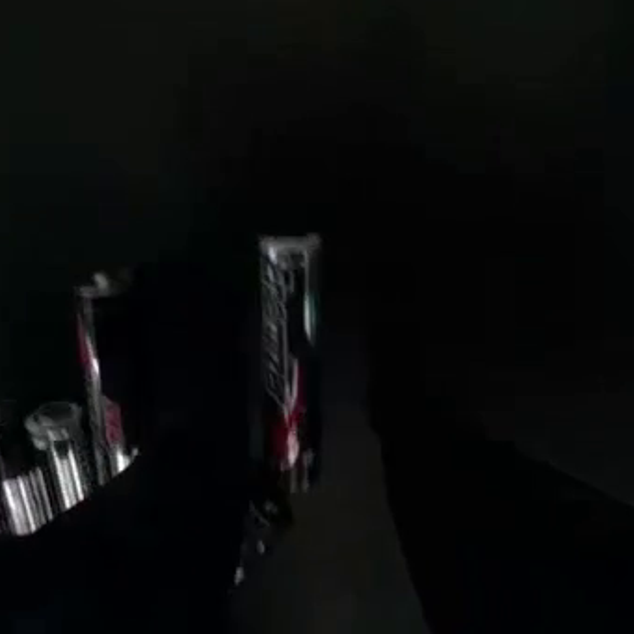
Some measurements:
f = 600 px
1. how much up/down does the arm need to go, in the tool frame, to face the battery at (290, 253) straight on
3.1 cm up
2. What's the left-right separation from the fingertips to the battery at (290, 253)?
0.4 cm to the left
